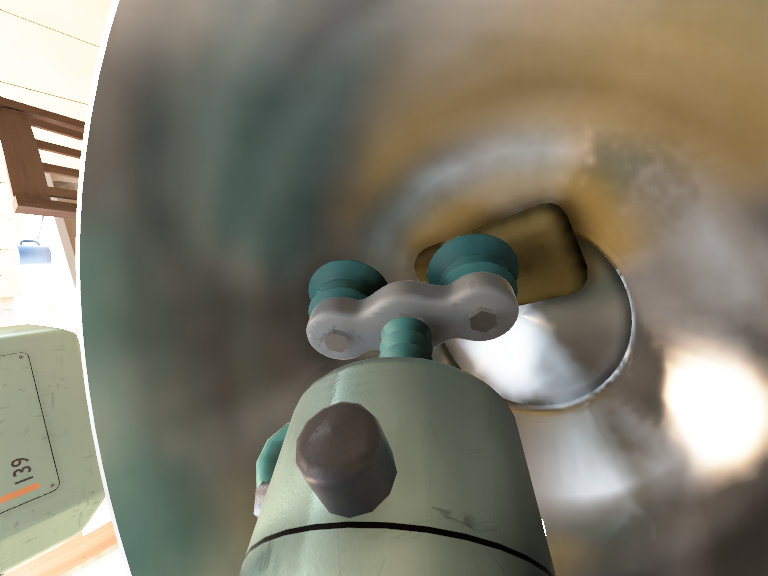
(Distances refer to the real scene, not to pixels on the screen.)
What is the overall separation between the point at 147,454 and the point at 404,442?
115mm

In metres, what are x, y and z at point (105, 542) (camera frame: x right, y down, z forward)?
(-2.077, 1.898, 2.595)

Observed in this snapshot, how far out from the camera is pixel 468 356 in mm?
190

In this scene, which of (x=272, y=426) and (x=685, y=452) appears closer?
(x=685, y=452)

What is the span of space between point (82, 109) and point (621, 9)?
9.906ft

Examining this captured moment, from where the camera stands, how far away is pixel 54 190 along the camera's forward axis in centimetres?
103.4

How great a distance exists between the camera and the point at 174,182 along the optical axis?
0.115 m

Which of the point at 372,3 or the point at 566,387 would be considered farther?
the point at 566,387

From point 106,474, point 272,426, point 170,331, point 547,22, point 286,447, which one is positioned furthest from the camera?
point 272,426

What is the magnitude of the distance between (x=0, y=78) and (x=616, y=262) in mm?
2932

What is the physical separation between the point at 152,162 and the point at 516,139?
12.8cm

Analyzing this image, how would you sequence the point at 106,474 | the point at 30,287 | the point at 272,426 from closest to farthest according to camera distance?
the point at 106,474 → the point at 272,426 → the point at 30,287

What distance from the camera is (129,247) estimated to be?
0.377ft

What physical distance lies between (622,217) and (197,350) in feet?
0.567

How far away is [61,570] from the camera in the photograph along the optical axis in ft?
7.878

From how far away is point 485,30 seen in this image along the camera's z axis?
97 mm

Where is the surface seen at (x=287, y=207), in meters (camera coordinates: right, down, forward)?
(-0.041, -0.035, 0.149)

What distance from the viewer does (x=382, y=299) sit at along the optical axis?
109 mm

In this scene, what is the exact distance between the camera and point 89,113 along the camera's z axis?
3.50 inches

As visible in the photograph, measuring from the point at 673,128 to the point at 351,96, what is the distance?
0.099 metres

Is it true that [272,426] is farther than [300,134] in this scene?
Yes

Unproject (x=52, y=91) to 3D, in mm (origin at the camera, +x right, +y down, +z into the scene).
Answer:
(-1906, -1130, 2001)

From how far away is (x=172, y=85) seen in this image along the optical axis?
3.70 inches
